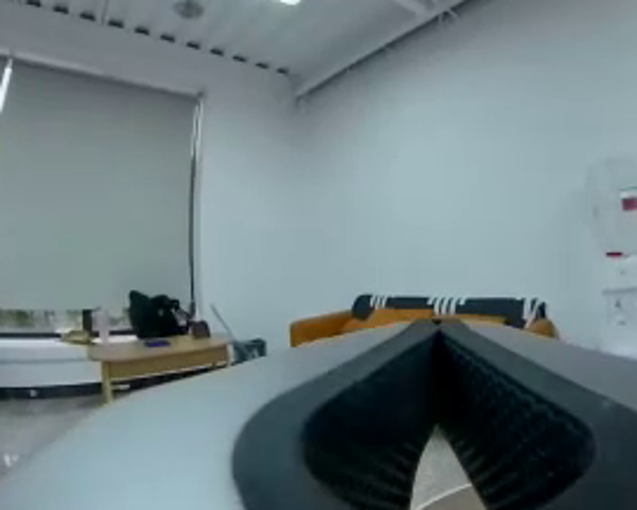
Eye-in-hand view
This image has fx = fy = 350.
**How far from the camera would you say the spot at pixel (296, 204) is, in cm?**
370.1 cm.

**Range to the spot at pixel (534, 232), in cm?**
181.9 cm.

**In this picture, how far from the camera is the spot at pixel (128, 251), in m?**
3.113 m.

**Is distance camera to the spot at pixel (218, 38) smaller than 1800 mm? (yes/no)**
No.

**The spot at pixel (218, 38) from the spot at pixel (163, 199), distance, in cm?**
147.9 cm.

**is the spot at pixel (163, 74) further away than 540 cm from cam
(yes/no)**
No.

